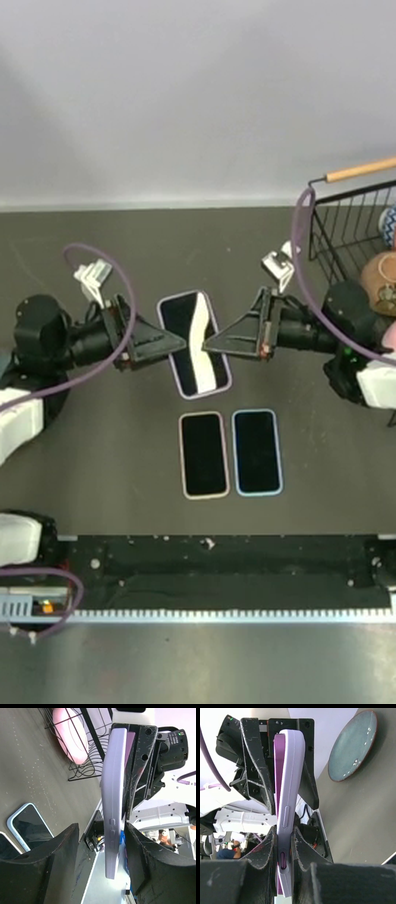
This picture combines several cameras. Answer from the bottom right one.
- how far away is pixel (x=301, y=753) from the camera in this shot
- 0.096 metres.
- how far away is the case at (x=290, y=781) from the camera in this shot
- 0.101 metres.
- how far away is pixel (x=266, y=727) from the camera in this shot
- 0.202 metres.
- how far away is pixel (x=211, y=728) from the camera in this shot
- 0.574 metres.
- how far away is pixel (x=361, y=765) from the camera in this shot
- 0.448 metres.
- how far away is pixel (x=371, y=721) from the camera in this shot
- 0.429 metres.
